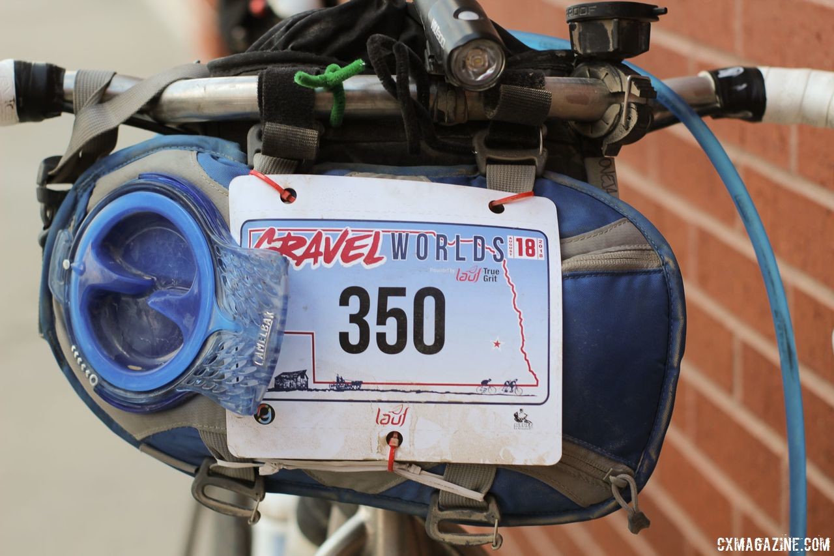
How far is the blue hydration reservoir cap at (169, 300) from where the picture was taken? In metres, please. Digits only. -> 0.803
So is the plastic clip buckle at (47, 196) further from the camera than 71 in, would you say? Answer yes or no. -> no
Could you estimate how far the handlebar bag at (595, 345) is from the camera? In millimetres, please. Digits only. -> 810
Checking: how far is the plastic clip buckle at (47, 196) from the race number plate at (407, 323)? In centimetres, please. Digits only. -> 26.5
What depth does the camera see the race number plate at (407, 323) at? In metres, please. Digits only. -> 0.796
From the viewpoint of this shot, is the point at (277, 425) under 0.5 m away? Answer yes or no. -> no
